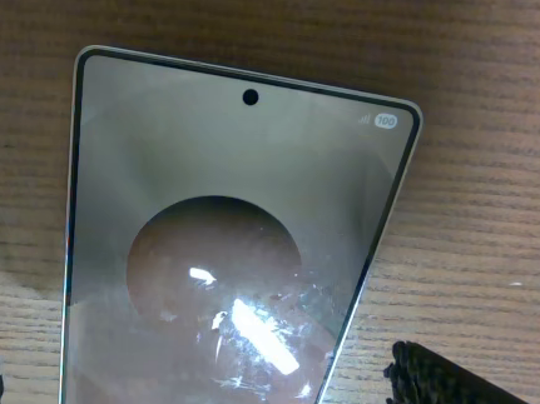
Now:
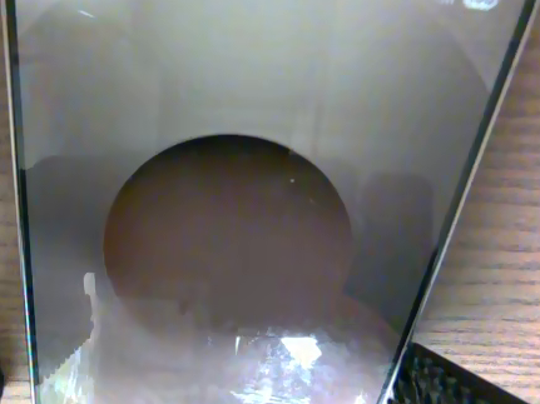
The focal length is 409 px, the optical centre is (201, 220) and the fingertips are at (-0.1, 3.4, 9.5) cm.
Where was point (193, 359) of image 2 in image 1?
[185, 352]
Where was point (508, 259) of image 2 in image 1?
[418, 288]
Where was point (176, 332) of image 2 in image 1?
[172, 331]
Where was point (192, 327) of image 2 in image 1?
[185, 327]
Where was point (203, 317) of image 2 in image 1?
[194, 320]
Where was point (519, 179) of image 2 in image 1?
[420, 231]
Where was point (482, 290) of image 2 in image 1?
[400, 310]
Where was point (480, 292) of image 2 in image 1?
[398, 311]
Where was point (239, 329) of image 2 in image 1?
[220, 331]
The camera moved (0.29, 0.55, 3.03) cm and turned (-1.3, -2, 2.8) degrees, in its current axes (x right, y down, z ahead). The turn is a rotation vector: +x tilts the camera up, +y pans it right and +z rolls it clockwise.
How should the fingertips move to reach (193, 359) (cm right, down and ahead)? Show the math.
Match in image 1: (185, 352)
Lens distortion: small
Without the rotation = (185, 352) rotated by (1.3, 2, -2.8) degrees = (206, 342)
Disparity in y = 342 - 359 = -17 px
Pixels from centre = 342 - 220 = 122 px
Depth = (focal length * move down - pixels from centre * move ahead) / disparity = (409 * 0.55 - 122 * 3.03) / (-17) = (224.95 - 369.66) / (-17) = -144.71 / (-17) = 8.5 cm
Right of the camera = (x - centre x) * depth / focal length = (193 - 201) * 8.5 / 409 = -0.2 cm
Down from the camera = (y - centre y) * depth / focal length = (359 - 220) * 8.5 / 409 = 2.9 cm
From the fingertips = (right, down, depth) - fingertips = (-0.2, 2.9, 8.5) - (-0.1, 3.4, 9.5) = (-0.1, -0.5, -1.0) cm
Between the fingers? yes
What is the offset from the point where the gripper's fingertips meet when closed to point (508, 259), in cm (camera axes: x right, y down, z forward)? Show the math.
Match in image 1: (418, 288)
Lens distortion: small
Without the rotation = (418, 288) rotated by (1.3, 2, -2.8) degrees = (439, 269)
Disparity in x = 439 - 508 = -69 px
Pixels from centre = 439 - 201 = 238 px
Depth = (focal length * move right - pixels from centre * move ahead) / disparity = (409 * 0.29 - 238 * 3.03) / (-69) = (118.61 - 721.14) / (-69) = -602.53 / (-69) = 8.7 cm
Right of the camera = (x - centre x) * depth / focal length = (508 - 201) * 8.7 / 409 = 6.5 cm
Down from the camera = (y - centre y) * depth / focal length = (259 - 220) * 8.7 / 409 = 0.8 cm
From the fingertips = (right, down, depth) - fingertips = (6.5, 0.8, 8.7) - (-0.1, 3.4, 9.5) = (6.6, -2.6, -0.8) cm
Between the fingers? no
